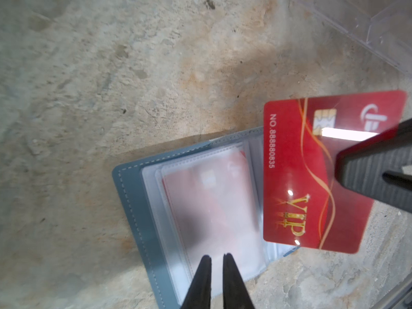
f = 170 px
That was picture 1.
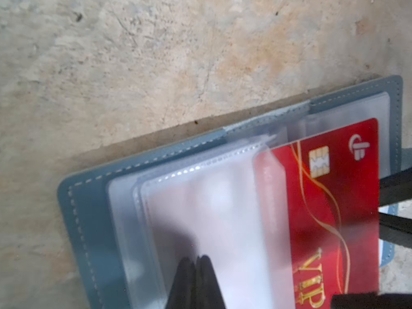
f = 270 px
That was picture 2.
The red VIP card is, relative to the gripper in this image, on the right.
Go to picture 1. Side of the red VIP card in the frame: right.
